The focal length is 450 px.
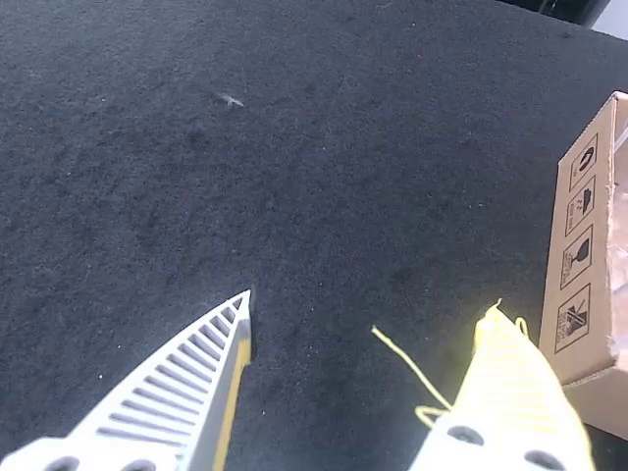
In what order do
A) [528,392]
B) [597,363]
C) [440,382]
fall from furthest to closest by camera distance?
1. [440,382]
2. [597,363]
3. [528,392]

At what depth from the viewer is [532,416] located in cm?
8.4

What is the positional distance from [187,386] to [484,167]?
0.654ft

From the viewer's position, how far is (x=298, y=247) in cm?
20.9

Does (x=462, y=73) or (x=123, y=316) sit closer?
(x=123, y=316)

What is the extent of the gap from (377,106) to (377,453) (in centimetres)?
17.2

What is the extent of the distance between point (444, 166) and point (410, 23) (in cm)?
10.1

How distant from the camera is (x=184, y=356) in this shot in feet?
0.324

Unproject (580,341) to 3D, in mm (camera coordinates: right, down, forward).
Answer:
(94, 38, 152)

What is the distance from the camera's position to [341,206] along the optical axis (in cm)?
22.0

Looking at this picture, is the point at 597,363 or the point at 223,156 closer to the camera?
the point at 597,363

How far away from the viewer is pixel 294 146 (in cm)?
23.2

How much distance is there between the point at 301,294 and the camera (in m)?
0.198

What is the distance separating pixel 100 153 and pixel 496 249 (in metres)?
0.198

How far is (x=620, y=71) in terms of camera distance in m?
0.274

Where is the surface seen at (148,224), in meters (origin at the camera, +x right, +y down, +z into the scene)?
(-0.071, -0.003, 0.207)

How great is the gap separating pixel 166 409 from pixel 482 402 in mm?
62

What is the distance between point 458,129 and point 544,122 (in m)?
0.051

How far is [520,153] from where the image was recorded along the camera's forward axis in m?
0.243

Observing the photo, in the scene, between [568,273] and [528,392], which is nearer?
[528,392]

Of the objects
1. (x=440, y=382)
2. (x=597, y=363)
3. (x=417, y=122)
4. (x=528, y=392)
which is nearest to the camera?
(x=528, y=392)

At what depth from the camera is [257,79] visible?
24.7cm

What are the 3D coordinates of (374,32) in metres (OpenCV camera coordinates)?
(0.043, -0.118, 0.268)
